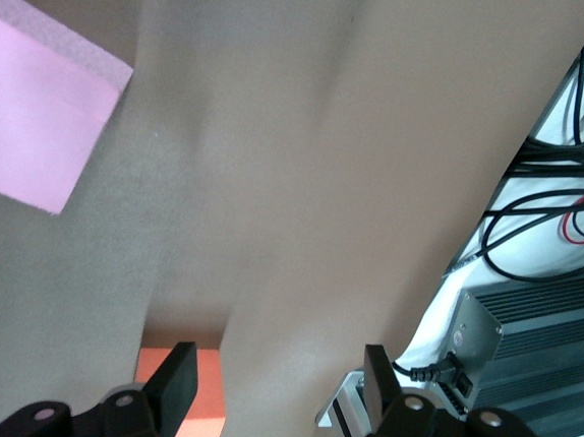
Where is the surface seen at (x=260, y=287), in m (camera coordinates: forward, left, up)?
(0.300, 0.023, -0.052)

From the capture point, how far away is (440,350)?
416mm

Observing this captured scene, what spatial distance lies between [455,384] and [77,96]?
0.410 metres

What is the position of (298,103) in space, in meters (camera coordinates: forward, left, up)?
(0.239, -0.004, 0.070)

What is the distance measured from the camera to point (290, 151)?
0.253m

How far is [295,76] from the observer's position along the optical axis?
232mm

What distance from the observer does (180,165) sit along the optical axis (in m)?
0.240

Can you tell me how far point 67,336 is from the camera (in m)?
0.278

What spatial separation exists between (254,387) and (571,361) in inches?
12.78

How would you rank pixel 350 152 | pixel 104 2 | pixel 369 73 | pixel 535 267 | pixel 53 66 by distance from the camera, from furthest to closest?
pixel 535 267, pixel 350 152, pixel 369 73, pixel 104 2, pixel 53 66

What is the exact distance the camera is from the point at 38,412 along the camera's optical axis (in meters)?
0.103

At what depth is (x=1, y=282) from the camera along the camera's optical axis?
24.7cm

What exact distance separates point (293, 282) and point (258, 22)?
0.181 metres

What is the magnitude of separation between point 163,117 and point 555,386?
1.532 ft

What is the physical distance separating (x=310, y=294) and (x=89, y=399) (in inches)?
7.61

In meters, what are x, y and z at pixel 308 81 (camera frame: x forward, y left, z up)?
(0.235, -0.010, 0.081)

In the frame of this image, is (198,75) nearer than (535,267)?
Yes

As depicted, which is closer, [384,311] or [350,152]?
[350,152]

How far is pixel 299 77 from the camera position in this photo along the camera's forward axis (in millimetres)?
233

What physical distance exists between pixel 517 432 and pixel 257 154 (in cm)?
19.6

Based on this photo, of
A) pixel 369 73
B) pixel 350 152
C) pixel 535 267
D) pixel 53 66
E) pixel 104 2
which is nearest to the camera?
pixel 53 66

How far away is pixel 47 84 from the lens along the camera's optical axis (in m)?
0.154
